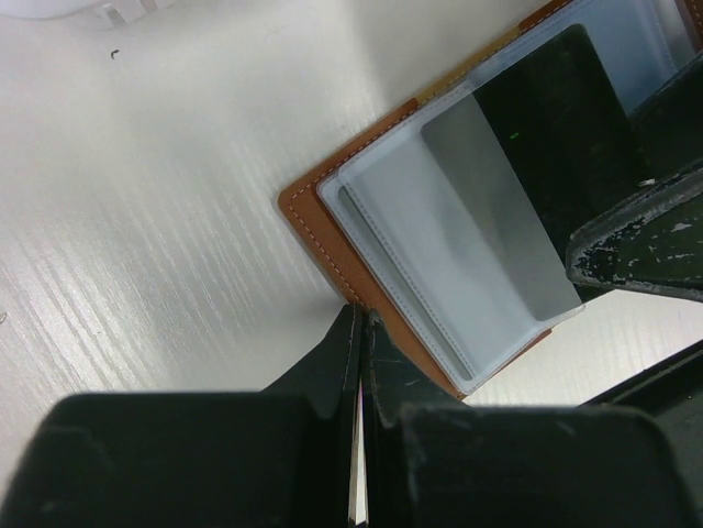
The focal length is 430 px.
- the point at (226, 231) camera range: 0.138 m
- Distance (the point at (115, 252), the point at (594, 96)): 0.159 m
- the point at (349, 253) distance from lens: 0.144 m
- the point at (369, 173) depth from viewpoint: 0.140 m
